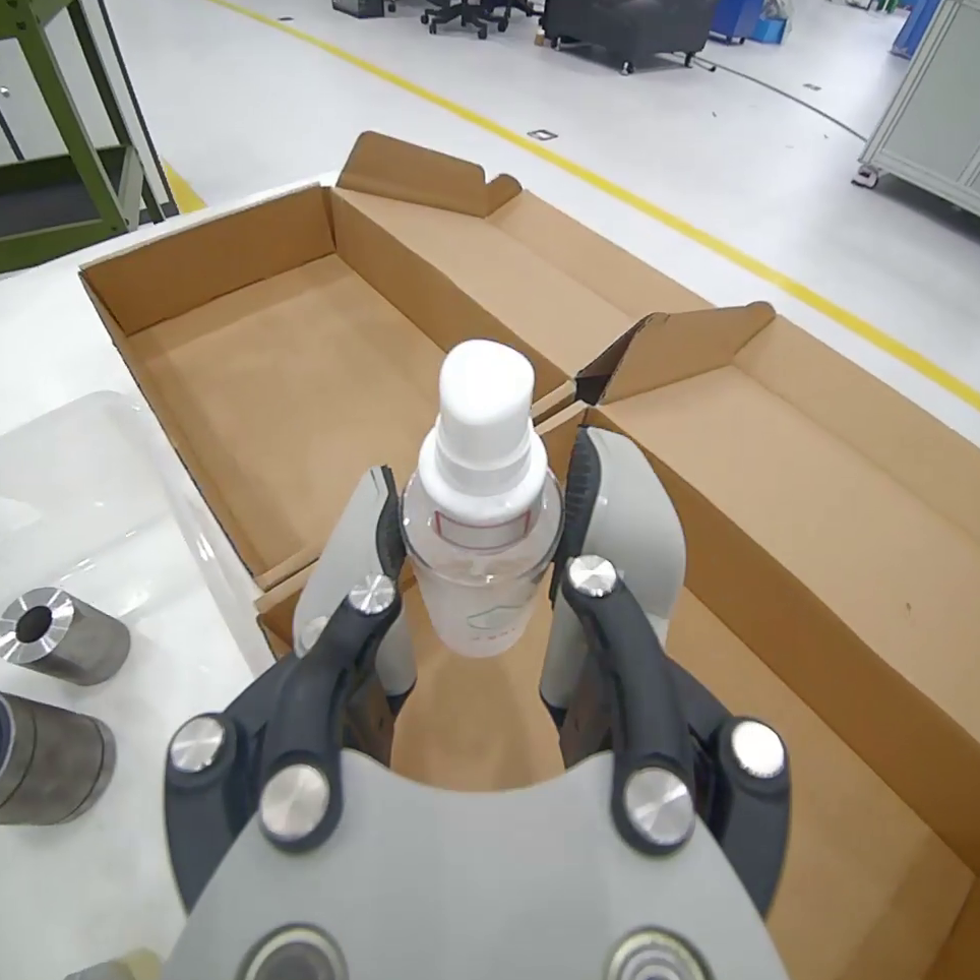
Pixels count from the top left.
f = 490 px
- Sliding the steel bearing straight sideways out of the frame, which way is the shorter trip, right or left?
- left
- If this photo were rotated 180 degrees, would the steel bearing end up right of centre?
- yes
